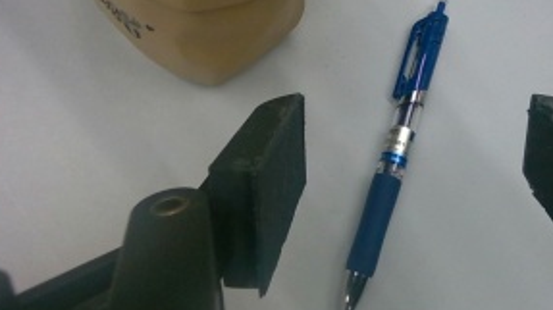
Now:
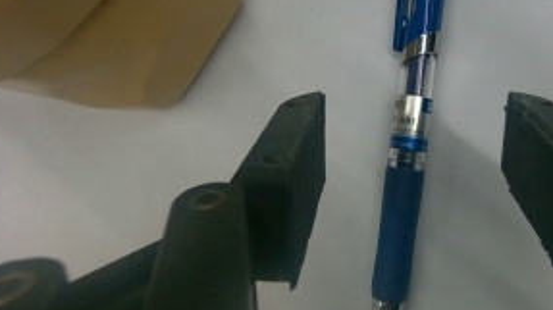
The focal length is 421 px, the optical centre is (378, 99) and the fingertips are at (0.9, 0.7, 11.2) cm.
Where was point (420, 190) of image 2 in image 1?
[397, 194]
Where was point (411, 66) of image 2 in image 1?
[403, 109]
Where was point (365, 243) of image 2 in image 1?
[345, 231]
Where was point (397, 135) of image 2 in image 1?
[388, 151]
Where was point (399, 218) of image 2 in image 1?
[380, 210]
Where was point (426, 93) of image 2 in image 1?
[412, 128]
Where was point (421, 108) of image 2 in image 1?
[408, 137]
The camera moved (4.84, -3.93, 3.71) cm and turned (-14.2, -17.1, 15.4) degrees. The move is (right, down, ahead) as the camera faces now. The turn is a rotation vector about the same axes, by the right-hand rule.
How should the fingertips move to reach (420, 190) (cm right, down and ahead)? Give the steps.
Same point in image 1: (397, 194)
Lens distortion: small
Without the rotation = (397, 194) rotated by (14.2, 17.1, -15.4) degrees = (538, 65)
Parallax in y = 65 - 190 = -125 px
Pixels from centre = 65 - 99 = -34 px
Depth = (focal length * move down - pixels from centre * move ahead) / parallax = (421 * (-3.93) - (-34) * 3.71) / (-125) = (-1654.53 - (-126.14)) / (-125) = -1528.39 / (-125) = 12.2 cm
Right of the camera = (x - centre x) * depth / focal length = (420 - 378) * 12.2 / 421 = 1.2 cm
Down from the camera = (y - centre y) * depth / focal length = (190 - 99) * 12.2 / 421 = 2.6 cm
Offset = (right, down, depth) - fingertips = (1.2, 2.6, 12.2) - (0.9, 0.7, 11.2) = (0.3, 1.9, 1.0) cm
If I closed now, would that point be between the fingertips? no
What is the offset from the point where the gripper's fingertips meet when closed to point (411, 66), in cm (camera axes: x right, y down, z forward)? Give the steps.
Same point in image 1: (403, 109)
Lens distortion: small
Without the rotation = (403, 109) rotated by (14.2, 17.1, -15.4) degrees = (524, -25)
Parallax in x = 524 - 411 = 113 px
Pixels from centre = 524 - 378 = 146 px
Depth = (focal length * move right - pixels from centre * move ahead) / parallax = (421 * 4.84 - 146 * 3.71) / 113 = (2037.64 - 541.66) / 113 = 1495.98 / 113 = 13.2 cm
Right of the camera = (x - centre x) * depth / focal length = (411 - 378) * 13.2 / 421 = 1.0 cm
Down from the camera = (y - centre y) * depth / focal length = (66 - 99) * 13.2 / 421 = -1.0 cm
Offset = (right, down, depth) - fingertips = (1.0, -1.0, 13.2) - (0.9, 0.7, 11.2) = (0.1, -1.7, 2.0) cm
If I closed now, would that point be between the fingertips? no
